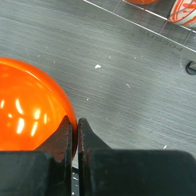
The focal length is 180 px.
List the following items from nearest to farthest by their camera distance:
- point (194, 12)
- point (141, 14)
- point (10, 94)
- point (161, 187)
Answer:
1. point (161, 187)
2. point (10, 94)
3. point (194, 12)
4. point (141, 14)

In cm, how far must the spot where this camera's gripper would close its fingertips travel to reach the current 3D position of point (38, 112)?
3.4

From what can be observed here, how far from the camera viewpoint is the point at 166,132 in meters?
0.32

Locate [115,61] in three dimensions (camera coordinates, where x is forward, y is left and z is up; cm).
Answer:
(32.4, -3.0, 6.5)

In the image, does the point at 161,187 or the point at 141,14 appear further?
the point at 141,14

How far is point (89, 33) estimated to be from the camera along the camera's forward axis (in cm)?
32.8

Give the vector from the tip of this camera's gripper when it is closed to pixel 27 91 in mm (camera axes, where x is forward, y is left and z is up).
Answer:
(-5, 40, 26)

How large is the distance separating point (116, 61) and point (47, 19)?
0.513 feet

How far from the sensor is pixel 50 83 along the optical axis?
0.362 ft

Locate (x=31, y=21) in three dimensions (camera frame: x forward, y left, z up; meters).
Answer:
(0.334, 0.131, 0.149)

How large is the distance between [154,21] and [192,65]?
10.2 centimetres

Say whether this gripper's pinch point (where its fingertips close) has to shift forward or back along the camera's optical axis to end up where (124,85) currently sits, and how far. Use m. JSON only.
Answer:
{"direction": "forward", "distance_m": 0.175}

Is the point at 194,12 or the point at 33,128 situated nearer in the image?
the point at 33,128

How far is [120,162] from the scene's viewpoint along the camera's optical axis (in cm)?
3.3

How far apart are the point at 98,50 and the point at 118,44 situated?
0.122 ft

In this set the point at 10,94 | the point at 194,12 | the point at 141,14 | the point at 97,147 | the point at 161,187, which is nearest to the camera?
the point at 161,187

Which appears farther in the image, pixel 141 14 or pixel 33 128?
pixel 141 14

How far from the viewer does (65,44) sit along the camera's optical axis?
330mm

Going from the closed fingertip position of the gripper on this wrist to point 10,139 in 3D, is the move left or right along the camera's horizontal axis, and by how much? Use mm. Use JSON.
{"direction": "left", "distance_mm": 62}

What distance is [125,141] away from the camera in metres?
0.32

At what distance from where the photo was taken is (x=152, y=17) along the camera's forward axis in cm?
32.2

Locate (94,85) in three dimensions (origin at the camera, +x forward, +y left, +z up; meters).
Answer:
(0.326, 0.008, 0.023)

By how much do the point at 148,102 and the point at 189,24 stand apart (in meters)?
0.14

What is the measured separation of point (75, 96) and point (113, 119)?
0.08 meters

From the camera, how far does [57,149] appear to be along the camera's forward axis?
0.259 ft

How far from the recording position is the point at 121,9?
1.065ft

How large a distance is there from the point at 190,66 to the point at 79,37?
197 millimetres
